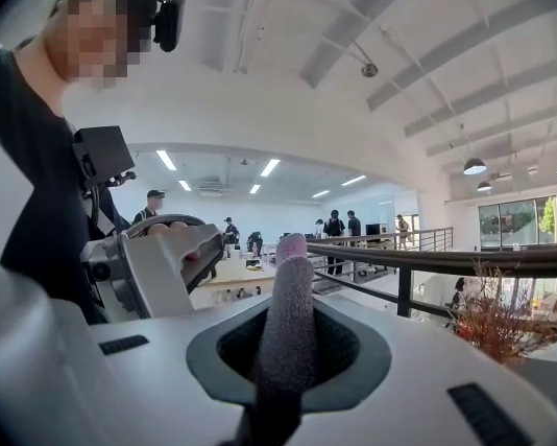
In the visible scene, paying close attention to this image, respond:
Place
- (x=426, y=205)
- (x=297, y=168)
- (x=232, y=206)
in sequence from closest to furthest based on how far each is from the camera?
(x=426, y=205), (x=297, y=168), (x=232, y=206)

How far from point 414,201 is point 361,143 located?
319.3cm

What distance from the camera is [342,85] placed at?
223.1 cm

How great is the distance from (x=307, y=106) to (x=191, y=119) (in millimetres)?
1752

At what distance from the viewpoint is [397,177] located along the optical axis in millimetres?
2986

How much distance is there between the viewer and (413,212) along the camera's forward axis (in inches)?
157.83

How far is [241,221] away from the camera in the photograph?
6558mm

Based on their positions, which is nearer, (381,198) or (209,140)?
(209,140)

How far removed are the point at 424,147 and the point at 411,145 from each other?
94.3cm

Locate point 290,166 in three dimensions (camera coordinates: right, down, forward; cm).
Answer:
(43.5, -213.2, 575.2)

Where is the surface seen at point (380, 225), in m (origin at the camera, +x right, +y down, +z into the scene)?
(2.474, 0.062, 3.407)

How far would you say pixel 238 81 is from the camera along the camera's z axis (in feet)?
5.908

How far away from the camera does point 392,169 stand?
2922 millimetres

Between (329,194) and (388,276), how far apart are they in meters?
3.960

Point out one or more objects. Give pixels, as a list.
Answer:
- rolled cloth [284, 291]

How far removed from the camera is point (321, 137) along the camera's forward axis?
2260 millimetres

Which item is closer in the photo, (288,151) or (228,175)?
(288,151)

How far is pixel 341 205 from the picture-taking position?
597.0 cm
